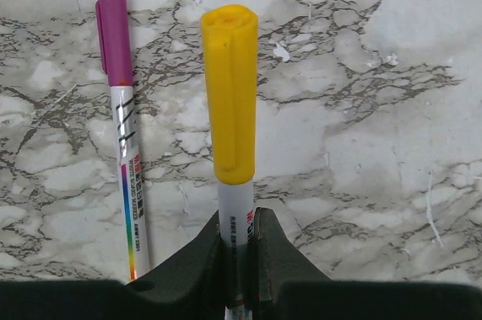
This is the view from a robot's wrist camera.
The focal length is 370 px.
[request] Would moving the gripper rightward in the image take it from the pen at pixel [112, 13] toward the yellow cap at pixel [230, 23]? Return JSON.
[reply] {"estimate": "yes"}
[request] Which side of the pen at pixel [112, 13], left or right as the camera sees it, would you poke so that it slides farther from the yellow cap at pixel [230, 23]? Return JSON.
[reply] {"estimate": "right"}
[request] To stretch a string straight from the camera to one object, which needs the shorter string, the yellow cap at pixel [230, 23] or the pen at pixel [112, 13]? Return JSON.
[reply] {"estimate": "the yellow cap"}
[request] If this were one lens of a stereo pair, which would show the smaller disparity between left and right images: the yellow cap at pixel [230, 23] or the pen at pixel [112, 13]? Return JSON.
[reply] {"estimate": "the pen"}
